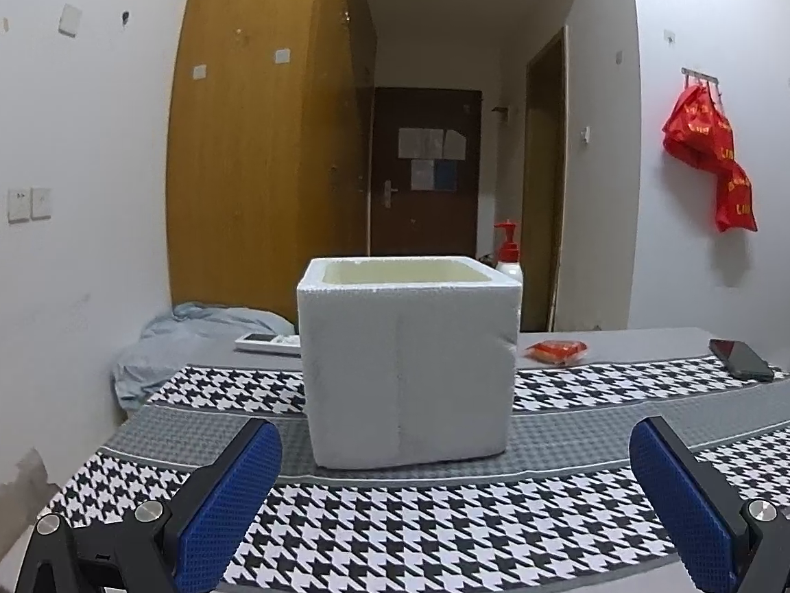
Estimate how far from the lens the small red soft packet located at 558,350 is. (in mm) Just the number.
586

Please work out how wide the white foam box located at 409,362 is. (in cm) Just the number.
17.3

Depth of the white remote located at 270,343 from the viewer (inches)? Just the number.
23.0

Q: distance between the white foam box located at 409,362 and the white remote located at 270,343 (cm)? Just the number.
35.5

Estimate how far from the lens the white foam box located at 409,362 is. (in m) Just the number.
0.322

